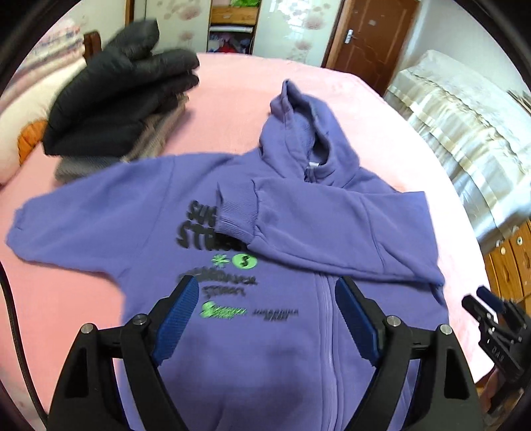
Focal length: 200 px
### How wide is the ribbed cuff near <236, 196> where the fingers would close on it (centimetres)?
5.2 cm.

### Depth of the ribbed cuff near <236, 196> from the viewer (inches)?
10.9 in.

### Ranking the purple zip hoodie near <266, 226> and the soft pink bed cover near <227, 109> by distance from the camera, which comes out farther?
The soft pink bed cover.

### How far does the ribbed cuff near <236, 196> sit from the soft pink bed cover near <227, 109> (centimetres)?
33.5 cm.

